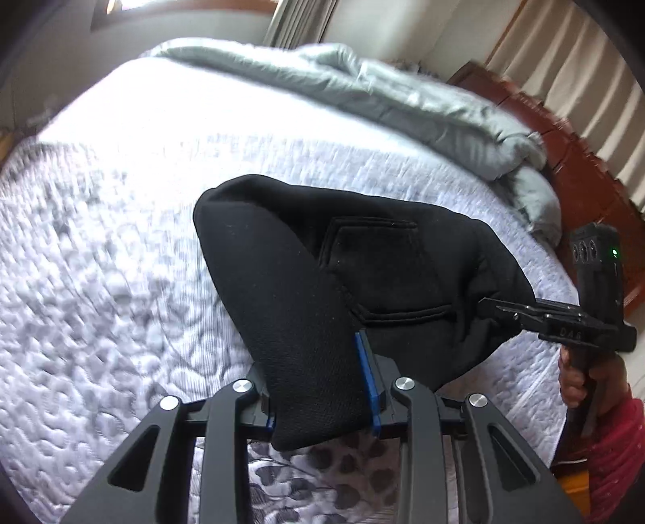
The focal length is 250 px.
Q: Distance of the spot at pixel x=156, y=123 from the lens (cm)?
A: 36
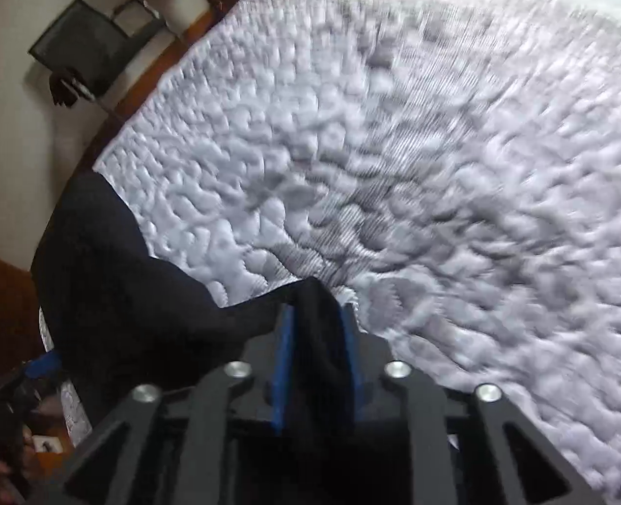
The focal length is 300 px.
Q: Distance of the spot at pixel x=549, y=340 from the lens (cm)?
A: 11
